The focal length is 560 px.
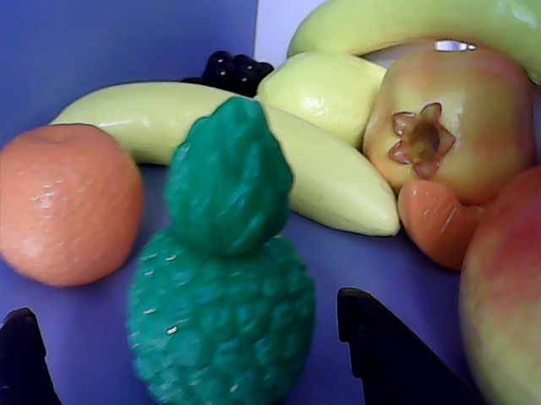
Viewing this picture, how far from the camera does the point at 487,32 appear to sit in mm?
212

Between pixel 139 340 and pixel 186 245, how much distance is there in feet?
0.073

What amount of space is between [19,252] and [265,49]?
0.219m

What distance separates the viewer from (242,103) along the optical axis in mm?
97

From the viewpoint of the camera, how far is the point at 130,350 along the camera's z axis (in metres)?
0.142

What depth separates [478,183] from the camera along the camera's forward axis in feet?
0.596

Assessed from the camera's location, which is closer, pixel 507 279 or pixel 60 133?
pixel 507 279

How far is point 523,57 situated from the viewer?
203 mm

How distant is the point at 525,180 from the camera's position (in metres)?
0.144

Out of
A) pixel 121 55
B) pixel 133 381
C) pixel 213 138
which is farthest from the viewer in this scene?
pixel 121 55

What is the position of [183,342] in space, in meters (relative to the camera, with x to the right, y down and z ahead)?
(-0.020, 0.027, 0.101)

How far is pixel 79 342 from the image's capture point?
0.143 m

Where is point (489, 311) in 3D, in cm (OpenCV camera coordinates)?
(4.2, 2.4, 11.4)

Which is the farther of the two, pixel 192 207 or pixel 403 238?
pixel 403 238

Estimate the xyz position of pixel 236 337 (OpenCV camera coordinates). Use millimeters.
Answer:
(-10, 25, 100)

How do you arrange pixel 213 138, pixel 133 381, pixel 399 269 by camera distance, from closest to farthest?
pixel 213 138 < pixel 133 381 < pixel 399 269

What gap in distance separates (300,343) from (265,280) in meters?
0.016

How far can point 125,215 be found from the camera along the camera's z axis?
0.158 m

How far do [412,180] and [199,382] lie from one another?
111 mm

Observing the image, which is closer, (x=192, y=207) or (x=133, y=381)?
(x=192, y=207)

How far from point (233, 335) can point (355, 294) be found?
0.033 m

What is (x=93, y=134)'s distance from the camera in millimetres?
159

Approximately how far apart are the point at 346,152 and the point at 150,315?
0.380 ft
